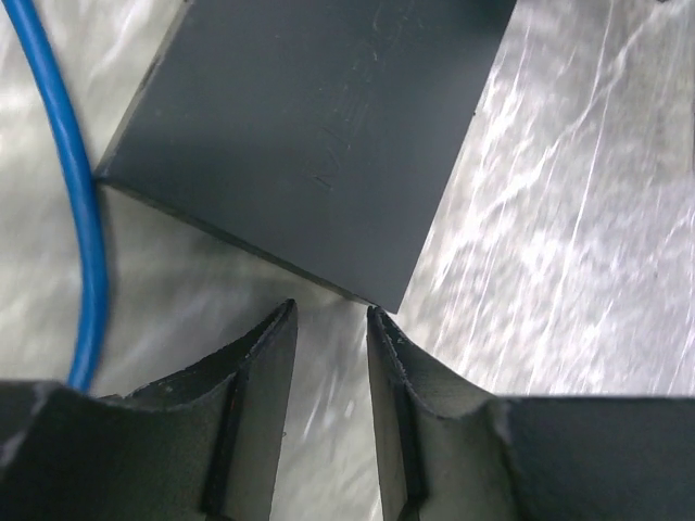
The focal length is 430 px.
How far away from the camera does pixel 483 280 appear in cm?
21.9

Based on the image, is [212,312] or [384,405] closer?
[384,405]

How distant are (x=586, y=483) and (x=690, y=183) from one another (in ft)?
1.551

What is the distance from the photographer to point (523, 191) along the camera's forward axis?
23.0 cm

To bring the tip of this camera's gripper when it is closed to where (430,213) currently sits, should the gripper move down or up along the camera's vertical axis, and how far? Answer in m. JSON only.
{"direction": "up", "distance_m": 0.036}

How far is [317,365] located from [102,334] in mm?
76

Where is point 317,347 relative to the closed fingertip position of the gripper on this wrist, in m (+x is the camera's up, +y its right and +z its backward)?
(-0.015, -0.005, -0.014)

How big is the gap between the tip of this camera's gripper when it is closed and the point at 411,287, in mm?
53

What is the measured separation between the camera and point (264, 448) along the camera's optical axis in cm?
10.5

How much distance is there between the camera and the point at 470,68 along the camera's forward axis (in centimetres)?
15.7

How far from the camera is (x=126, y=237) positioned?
0.391 feet

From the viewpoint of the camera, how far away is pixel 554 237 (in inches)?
10.06

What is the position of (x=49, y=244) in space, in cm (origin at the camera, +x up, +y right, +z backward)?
(0.5, -7.7, -10.9)

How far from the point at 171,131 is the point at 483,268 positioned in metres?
0.165

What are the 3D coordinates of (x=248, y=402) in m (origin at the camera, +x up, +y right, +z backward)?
(-0.029, -0.020, -0.088)

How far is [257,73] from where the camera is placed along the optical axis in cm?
11.4

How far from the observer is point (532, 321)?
0.829 feet

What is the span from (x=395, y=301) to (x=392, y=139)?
5.5cm

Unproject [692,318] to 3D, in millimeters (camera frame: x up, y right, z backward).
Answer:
(-58, 364, -442)

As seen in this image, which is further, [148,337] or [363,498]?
[363,498]

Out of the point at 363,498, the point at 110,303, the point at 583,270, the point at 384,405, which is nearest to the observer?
the point at 384,405

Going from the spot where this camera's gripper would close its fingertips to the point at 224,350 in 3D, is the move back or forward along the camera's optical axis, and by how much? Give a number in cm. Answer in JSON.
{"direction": "back", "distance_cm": 4.9}

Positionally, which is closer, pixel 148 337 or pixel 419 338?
pixel 148 337

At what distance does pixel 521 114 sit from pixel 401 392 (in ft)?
0.638

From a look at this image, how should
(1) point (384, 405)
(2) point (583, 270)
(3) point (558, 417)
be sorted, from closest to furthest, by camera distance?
1. (3) point (558, 417)
2. (1) point (384, 405)
3. (2) point (583, 270)

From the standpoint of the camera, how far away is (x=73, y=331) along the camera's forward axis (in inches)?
4.50

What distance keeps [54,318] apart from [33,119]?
51mm
